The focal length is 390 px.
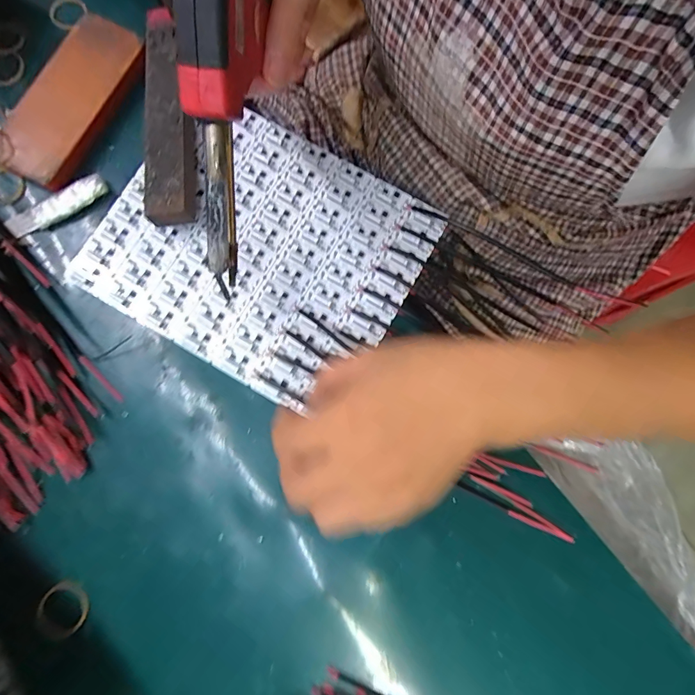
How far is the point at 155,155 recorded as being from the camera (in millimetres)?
300

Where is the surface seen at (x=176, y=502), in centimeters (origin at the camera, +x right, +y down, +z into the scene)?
(-12.6, 11.5, 29.1)

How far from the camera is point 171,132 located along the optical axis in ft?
0.994

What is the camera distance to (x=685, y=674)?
27.2 centimetres

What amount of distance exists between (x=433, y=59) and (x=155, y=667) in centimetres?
44.5

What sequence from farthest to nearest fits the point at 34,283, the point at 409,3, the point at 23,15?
the point at 23,15 > the point at 34,283 > the point at 409,3

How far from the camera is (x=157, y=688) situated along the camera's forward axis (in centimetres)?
27.2

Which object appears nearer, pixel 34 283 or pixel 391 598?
pixel 391 598

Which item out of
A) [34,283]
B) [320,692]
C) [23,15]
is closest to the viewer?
[320,692]

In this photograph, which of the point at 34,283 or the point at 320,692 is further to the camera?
the point at 34,283

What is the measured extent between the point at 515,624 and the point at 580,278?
0.308m

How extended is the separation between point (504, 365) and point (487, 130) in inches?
5.93

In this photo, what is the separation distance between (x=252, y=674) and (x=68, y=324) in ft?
0.952

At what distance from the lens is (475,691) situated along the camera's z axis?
274 mm

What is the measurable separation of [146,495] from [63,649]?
0.114 m

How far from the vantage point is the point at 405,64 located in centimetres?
27.4

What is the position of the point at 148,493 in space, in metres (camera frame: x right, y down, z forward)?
(-0.147, 0.107, 0.290)

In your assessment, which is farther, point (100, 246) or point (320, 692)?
point (100, 246)

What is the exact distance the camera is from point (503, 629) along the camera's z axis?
280mm

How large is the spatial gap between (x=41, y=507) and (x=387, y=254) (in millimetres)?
321

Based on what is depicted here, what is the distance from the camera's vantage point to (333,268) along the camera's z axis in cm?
31.5

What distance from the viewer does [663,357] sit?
0.228 metres

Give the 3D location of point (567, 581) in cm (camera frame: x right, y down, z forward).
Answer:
(16.0, 17.0, 28.6)
